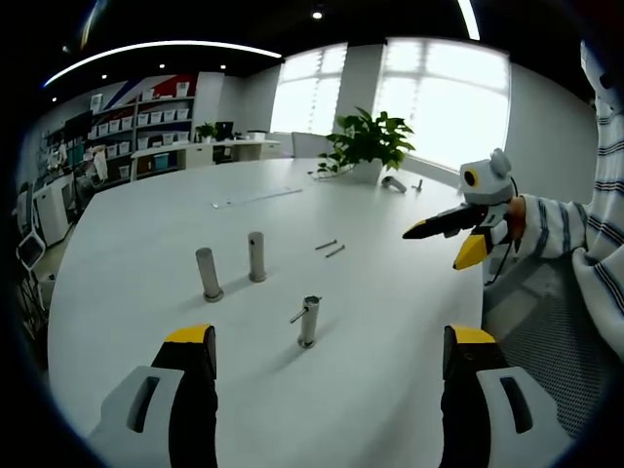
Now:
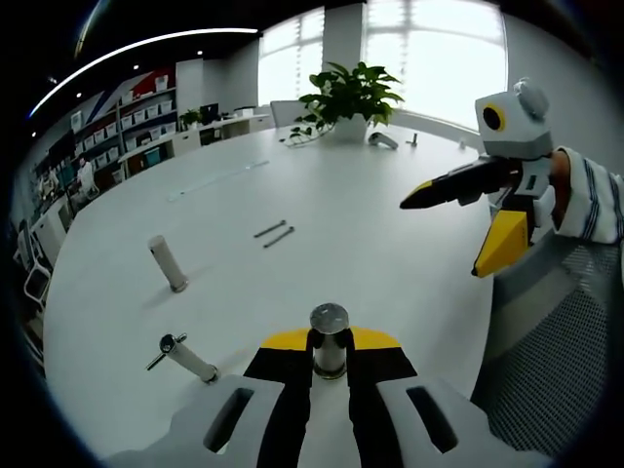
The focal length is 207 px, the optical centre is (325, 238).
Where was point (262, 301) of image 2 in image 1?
[333, 291]
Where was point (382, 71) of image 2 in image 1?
[401, 122]
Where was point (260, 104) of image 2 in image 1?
[272, 130]
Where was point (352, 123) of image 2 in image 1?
[370, 166]
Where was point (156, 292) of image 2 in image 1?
[230, 279]
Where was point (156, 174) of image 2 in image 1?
[187, 179]
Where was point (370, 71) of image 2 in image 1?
[391, 121]
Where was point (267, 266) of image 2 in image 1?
[330, 269]
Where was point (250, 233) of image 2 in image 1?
[308, 245]
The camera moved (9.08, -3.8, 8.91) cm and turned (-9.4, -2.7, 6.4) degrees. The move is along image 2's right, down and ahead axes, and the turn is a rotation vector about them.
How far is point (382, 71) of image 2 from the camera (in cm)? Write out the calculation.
Match in image 1: (401, 122)
Lens distortion: too large to triangulate
Depth ≈ 56.6 cm
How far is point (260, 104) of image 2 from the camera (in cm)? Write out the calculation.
Match in image 1: (272, 130)
Lens distortion: too large to triangulate
Depth ≈ 343.6 cm
